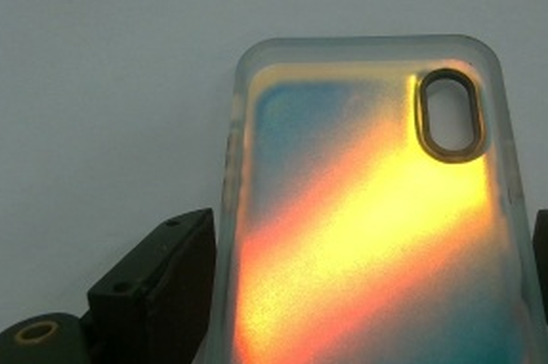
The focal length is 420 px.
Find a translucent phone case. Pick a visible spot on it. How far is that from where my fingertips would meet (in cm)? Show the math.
Where the fingertips would meet: at (367, 236), depth ≈ 11.2 cm
Translucent phone case: at (379, 357), depth ≈ 8.2 cm
Forward = object depth − fingertip depth = 8.2 − 11.2 = -3.0 cm
Right of the fingertips ≈ 0.0 cm
Down from the fingertips ≈ 2.4 cm
Distance = √(forward² + right² + down²) = √((-3.0)² + 0.0² + 2.4²) = 3.8 cm
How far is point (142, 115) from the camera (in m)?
0.123
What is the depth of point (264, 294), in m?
0.087
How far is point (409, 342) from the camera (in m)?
0.083
